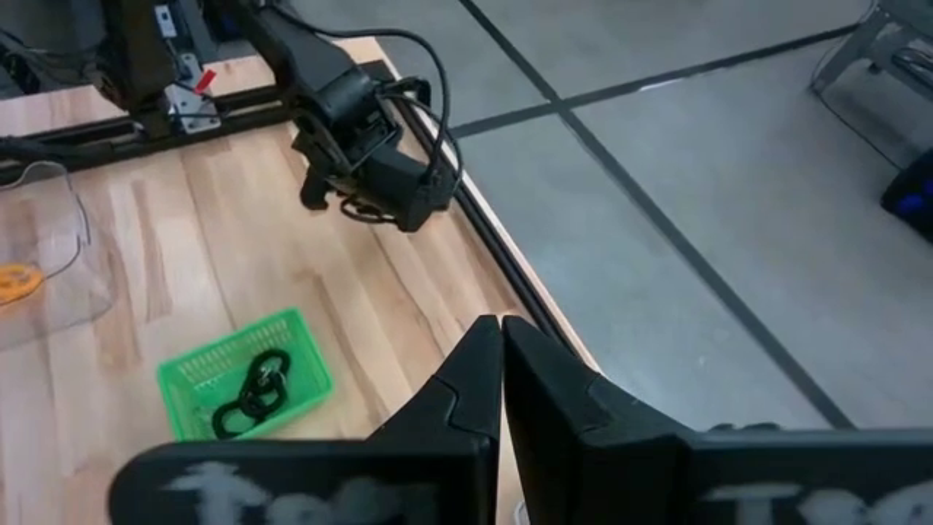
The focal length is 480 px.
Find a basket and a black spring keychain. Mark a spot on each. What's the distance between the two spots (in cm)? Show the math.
Basket: pixel (201, 376), depth ≈ 51.8 cm
Black spring keychain: pixel (264, 381), depth ≈ 53.0 cm
Difference across the image ≈ 6.5 cm
Depth difference = 53.0 - 51.8 = 1.2 cm
Straight-line distance = sqrt(difference across the image^2 + depth difference^2) = sqrt(6.5^2 + 1.2^2) = 6.6 cm
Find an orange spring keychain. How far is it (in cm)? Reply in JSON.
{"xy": [24, 271], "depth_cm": 56.8}
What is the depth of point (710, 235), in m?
1.871
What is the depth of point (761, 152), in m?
2.186
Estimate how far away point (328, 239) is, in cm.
65.3
